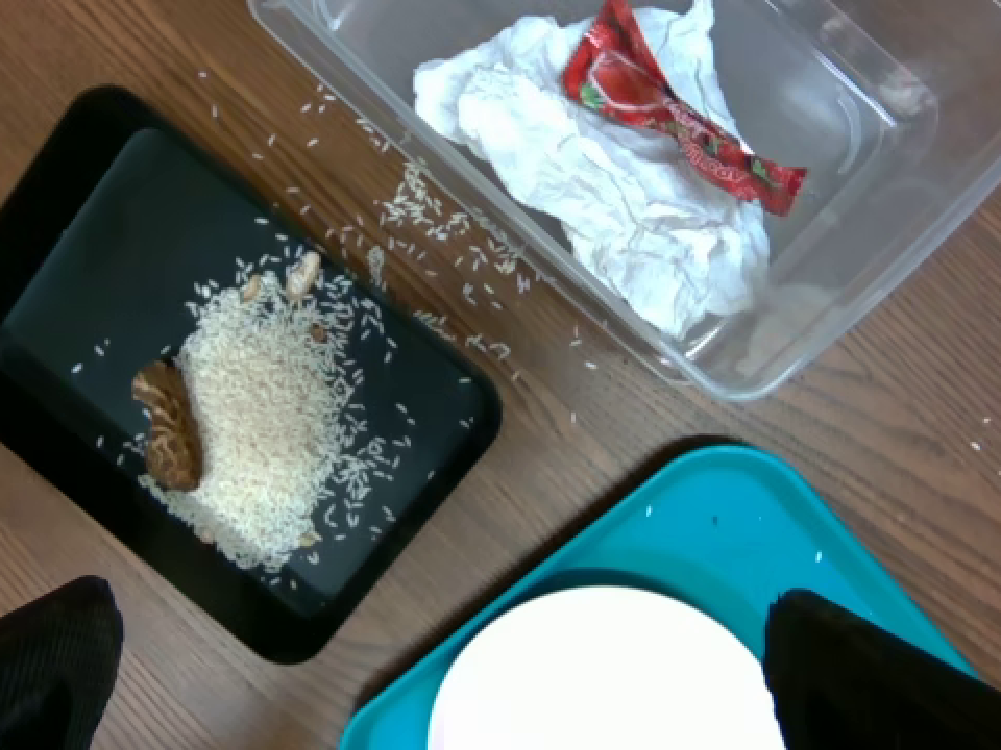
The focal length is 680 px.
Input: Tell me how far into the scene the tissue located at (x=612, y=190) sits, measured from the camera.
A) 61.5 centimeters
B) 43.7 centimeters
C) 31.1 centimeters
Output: C
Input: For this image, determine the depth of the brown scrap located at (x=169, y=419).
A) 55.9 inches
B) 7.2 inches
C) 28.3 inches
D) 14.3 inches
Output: D
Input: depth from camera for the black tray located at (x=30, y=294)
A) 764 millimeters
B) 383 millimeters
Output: B
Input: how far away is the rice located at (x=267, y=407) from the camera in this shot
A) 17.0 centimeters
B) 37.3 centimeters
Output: B
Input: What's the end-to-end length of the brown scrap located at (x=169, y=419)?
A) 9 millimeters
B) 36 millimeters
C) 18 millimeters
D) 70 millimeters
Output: D
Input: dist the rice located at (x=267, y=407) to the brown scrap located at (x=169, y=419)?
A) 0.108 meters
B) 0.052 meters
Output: B
